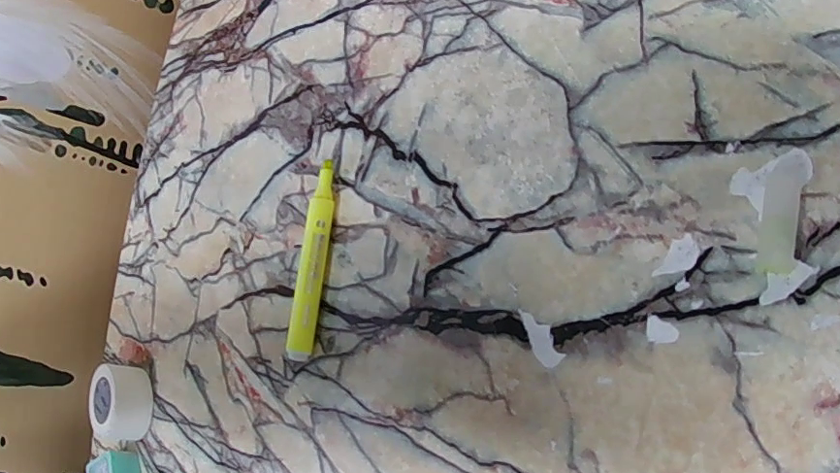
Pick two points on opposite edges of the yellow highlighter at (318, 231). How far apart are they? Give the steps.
True size ≈ 12.3 cm
Endpoints: (297, 359), (331, 159)
Size in pixels = √((331 - 297)² + (359 - 159)²) = 203 px
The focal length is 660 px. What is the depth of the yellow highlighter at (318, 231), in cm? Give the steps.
Distance = focal length × true size / size in pixels = 660 × 12.3 / 203 = 40.0 cm
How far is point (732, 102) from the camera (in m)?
0.226
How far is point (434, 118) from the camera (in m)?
0.356
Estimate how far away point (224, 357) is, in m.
0.456
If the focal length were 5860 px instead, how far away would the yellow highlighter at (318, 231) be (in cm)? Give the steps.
Distance = focal length × true size / size in pixels = 5860 × 12.3 / 203 = 355.1 cm
